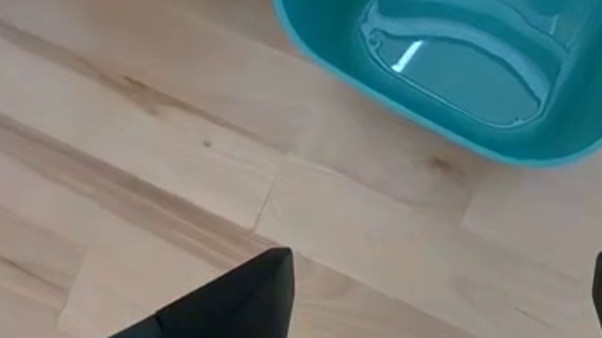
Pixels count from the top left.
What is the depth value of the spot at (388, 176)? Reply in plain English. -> In this image, the depth of the spot at (388, 176) is roughly 279 mm.
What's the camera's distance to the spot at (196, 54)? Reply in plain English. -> The spot at (196, 54) sits 310 mm from the camera.
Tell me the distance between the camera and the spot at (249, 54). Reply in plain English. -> The distance between the lens and the spot at (249, 54) is 302 mm.
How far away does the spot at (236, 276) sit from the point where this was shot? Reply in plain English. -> The distance between the camera and the spot at (236, 276) comes out to 92 mm.
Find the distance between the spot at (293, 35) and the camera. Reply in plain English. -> From where the picture was taken, the spot at (293, 35) is about 211 mm away.
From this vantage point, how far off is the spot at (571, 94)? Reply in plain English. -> The estimated depth of the spot at (571, 94) from the camera is 249 mm.
